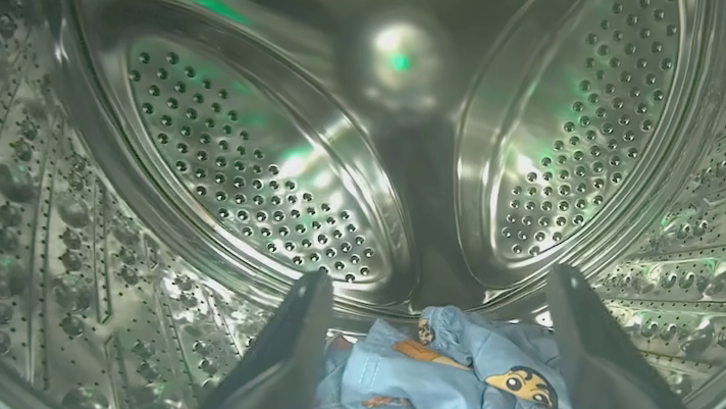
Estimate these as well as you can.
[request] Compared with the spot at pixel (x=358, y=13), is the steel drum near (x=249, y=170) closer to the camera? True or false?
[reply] False.
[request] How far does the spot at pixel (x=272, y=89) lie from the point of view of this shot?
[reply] Approximately 16.6 inches.
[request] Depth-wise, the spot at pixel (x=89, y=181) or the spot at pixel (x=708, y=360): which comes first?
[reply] The spot at pixel (x=708, y=360).
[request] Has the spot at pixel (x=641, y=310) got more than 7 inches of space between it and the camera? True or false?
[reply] True.
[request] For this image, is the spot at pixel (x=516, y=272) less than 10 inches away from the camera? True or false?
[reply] False.
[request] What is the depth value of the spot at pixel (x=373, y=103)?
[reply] Approximately 16.1 inches.
